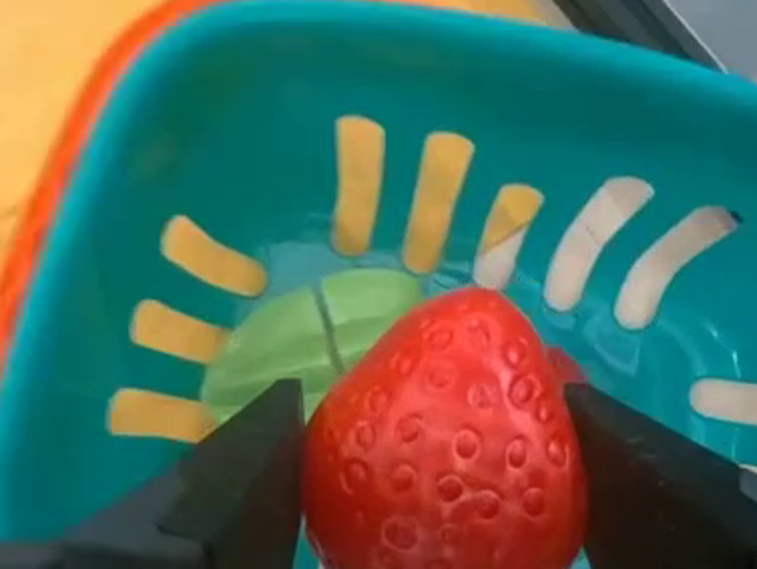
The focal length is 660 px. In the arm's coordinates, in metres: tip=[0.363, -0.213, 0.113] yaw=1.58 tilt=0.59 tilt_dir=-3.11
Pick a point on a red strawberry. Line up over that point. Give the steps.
Red strawberry: pixel (446, 457)
Going straight down, the gripper lands at: (428, 434)
Gap right in the image ~ 0.000 m
Gap up in the image ~ -0.005 m
Image right, in the arm's axes = (cos(yaw), sin(yaw)) = (cos(1.58), sin(1.58)) = (-0.009, 1.000)
Image up, in the arm's axes = (-sin(yaw), cos(yaw)) = (-1.000, -0.009)
Move = gap right * image right + gap up * image up = 0.000 * (-0.009, 1.000) + (-0.005) * (-1.000, -0.009) = (0.005, 0.000) m
Target = tip + move = (0.363, -0.213) + (0.005, 0.000) = (0.368, -0.213) m
Distance to move = sqrt(0.005**2 + 0.000**2) = 0.005 m
Lined up before the move (within 0.02 m)? 0.005 < 0.02, so yes
